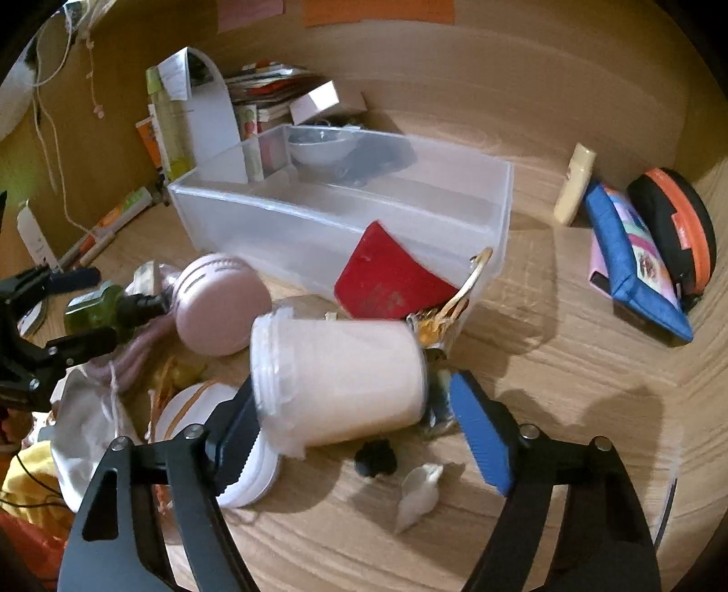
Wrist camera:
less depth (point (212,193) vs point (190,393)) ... point (190,393)
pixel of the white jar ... (341,378)
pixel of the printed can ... printed can not found
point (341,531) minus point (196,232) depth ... -12.0 cm
